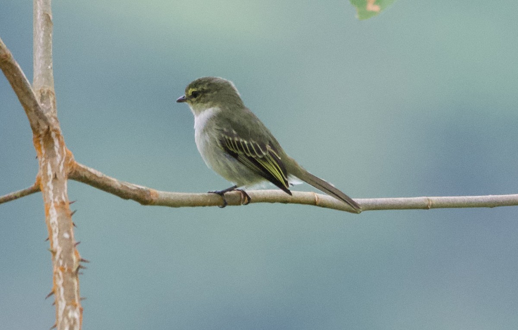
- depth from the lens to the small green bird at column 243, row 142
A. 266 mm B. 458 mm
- B
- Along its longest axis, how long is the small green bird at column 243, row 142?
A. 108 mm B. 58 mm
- A
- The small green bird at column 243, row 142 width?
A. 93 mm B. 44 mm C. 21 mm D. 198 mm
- B
